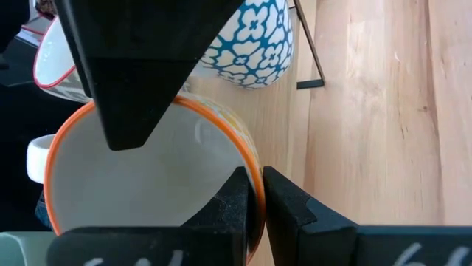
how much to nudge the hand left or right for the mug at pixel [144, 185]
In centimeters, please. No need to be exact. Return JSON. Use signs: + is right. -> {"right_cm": -6}
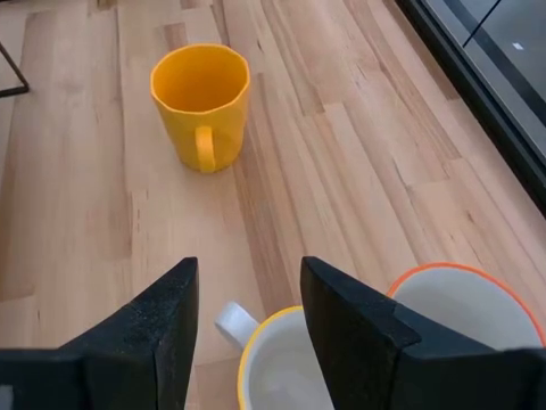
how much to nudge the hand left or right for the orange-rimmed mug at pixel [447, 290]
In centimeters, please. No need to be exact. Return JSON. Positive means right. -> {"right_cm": 13}
